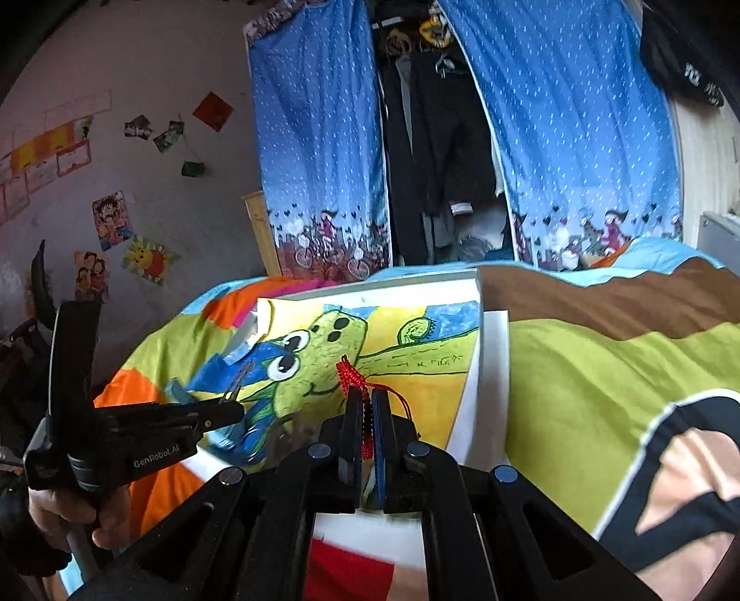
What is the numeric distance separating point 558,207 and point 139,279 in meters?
2.31

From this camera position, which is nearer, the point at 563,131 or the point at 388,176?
the point at 563,131

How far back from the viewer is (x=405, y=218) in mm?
961

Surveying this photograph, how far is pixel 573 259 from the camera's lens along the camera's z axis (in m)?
0.70

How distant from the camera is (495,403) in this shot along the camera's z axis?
210 mm

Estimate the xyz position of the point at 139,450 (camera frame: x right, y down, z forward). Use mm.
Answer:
(-115, 65, 99)

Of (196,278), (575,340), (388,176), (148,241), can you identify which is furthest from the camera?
(196,278)

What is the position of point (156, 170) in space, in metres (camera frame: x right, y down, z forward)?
(-1.519, -1.102, 1.431)

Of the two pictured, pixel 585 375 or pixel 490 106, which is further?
pixel 490 106

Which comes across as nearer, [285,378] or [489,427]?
[489,427]

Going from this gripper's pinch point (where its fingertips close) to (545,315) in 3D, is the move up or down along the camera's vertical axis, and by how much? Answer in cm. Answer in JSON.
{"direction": "up", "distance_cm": 4.3}

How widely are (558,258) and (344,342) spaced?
0.78m

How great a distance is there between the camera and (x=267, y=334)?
42.6cm

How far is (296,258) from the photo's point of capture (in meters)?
1.26

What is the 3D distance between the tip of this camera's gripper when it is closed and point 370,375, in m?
0.15

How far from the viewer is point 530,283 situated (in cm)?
31.1

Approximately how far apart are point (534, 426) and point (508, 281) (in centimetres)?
19.8

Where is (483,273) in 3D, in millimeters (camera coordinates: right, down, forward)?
(159, -66, 357)

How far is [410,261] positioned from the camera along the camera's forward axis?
105.7 centimetres

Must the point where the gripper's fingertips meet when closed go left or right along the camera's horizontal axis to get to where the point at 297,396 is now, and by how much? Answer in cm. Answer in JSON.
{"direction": "left", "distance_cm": 7.7}

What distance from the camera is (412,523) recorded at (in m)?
0.17

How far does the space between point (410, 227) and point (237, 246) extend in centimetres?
172.8

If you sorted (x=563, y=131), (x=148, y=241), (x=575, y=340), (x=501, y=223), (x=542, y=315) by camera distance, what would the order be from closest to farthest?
(x=575, y=340)
(x=542, y=315)
(x=563, y=131)
(x=501, y=223)
(x=148, y=241)

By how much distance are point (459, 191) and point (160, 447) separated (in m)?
1.01

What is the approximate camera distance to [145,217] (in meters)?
1.46

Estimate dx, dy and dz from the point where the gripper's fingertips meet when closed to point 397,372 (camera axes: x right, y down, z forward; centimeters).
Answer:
(3.0, 1.2, 14.2)

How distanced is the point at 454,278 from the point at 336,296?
0.16 m
